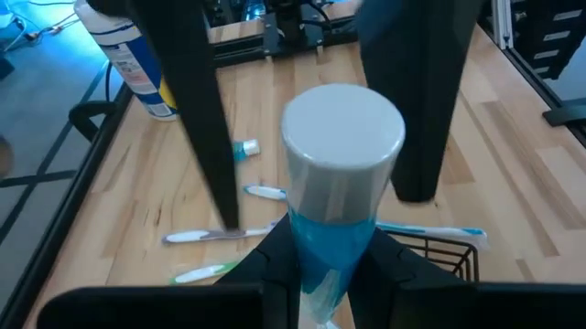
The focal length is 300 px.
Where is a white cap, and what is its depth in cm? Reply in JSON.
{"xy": [342, 124], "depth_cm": 5.2}
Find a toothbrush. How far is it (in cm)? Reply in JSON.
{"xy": [472, 236], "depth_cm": 32.8}
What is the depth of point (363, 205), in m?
0.06
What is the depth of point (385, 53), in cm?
8.6
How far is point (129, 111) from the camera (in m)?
0.60
